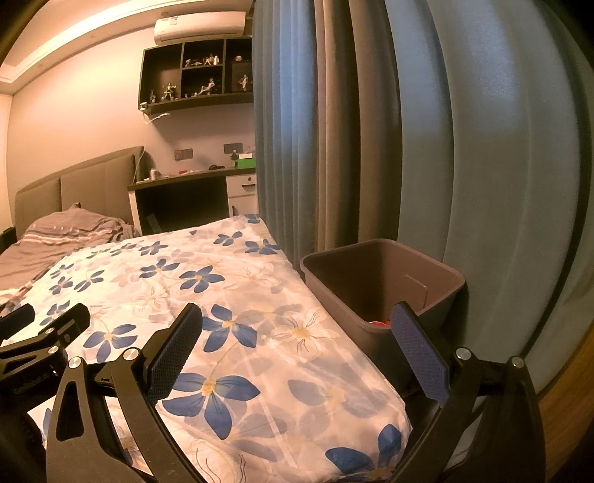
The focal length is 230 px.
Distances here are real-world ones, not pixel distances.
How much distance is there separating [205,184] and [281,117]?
924 mm

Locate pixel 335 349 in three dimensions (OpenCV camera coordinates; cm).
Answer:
(4.9, 12.9, 25.6)

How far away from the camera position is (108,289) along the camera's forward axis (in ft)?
1.213

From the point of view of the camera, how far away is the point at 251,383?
214mm

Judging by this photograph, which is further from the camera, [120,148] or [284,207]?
[120,148]

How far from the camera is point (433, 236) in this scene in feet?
1.268

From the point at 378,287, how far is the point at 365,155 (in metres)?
0.309

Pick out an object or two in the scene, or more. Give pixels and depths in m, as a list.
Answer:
- brown plastic bin (375, 275): 0.515 m

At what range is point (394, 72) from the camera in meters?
0.358

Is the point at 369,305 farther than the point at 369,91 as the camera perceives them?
Yes

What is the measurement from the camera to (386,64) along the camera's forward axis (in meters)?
0.351

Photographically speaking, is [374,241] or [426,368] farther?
[374,241]

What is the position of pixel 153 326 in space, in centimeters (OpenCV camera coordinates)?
(-21.9, 12.9, 28.8)

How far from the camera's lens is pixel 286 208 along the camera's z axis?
951 mm

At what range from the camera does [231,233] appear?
0.691 m

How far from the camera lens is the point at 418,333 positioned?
78 mm

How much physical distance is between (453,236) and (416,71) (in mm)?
324

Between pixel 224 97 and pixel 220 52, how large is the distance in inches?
18.31
